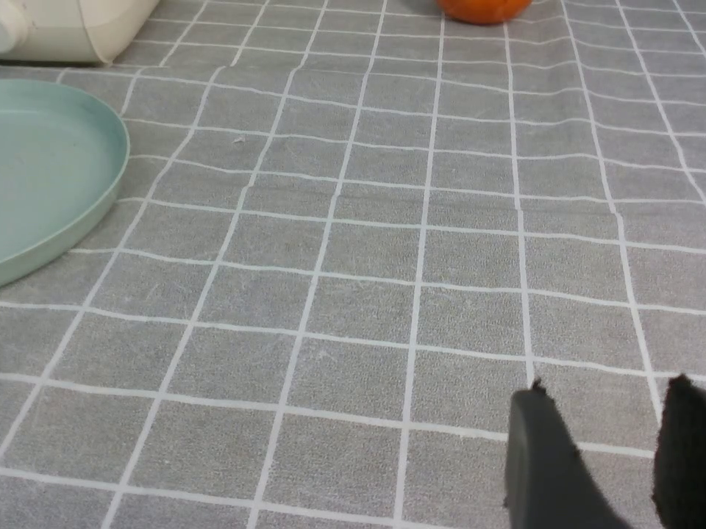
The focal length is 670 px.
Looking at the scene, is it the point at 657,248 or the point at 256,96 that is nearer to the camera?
the point at 657,248

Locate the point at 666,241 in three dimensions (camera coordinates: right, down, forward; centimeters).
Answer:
(15.5, -1.1, 33.3)

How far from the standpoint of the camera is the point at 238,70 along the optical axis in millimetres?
453

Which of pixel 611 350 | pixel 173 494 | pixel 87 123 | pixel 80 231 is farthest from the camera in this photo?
pixel 87 123

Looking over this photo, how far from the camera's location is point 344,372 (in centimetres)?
27.3

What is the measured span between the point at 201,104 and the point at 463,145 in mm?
167

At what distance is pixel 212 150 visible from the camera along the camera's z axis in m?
0.396

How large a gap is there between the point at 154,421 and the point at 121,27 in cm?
29.9

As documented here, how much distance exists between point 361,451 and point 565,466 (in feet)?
0.543

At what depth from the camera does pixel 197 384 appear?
0.878ft

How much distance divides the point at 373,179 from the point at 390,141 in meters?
0.042

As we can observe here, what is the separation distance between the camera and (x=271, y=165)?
0.383 meters

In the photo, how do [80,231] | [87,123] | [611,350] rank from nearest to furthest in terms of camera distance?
[611,350] → [80,231] → [87,123]

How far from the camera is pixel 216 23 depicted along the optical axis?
0.530 metres

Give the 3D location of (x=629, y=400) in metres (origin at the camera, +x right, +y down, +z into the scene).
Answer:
(0.109, 0.054, 0.264)

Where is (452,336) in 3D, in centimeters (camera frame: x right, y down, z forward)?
(4.3, 3.1, 28.8)

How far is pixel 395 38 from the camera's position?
20.14 inches

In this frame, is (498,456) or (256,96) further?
(256,96)

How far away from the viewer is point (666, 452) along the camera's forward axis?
0.347ft

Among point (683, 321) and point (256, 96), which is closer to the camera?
point (683, 321)

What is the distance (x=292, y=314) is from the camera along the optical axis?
0.297 metres

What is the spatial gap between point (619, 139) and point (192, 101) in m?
0.265

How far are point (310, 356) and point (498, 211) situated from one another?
0.135m
